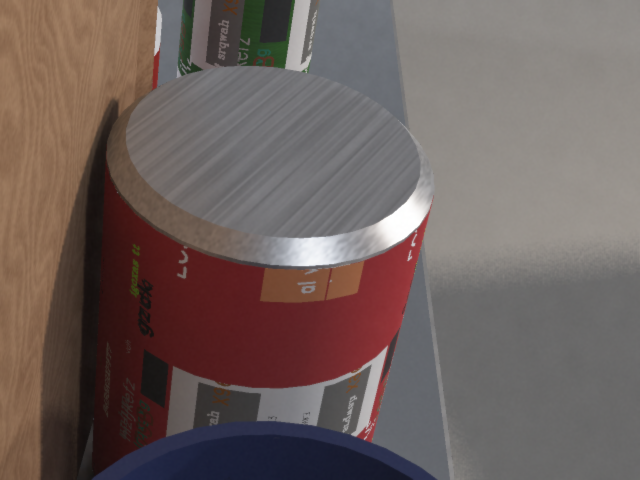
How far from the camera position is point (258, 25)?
1.449 feet

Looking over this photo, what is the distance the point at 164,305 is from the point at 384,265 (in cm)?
4.8

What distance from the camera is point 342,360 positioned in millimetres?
276

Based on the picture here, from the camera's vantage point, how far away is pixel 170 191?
0.258 metres

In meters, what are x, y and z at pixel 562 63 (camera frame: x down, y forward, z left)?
(-0.329, 2.316, -0.452)

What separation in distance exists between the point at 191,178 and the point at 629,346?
5.027 ft

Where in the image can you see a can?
(253,256)

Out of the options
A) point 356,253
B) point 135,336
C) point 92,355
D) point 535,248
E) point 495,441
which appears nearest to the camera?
point 356,253

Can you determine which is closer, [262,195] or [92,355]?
[262,195]

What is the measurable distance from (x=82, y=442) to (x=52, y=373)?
7.5 centimetres

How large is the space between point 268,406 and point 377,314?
32mm

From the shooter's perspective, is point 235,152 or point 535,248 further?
point 535,248

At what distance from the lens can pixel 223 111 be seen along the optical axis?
284mm

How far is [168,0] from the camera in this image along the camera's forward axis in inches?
21.50

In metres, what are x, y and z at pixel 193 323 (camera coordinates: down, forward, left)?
(0.018, 0.264, 0.027)

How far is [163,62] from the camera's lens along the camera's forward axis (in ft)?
1.658

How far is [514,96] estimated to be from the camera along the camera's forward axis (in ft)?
7.208

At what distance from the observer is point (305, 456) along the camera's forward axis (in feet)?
0.680
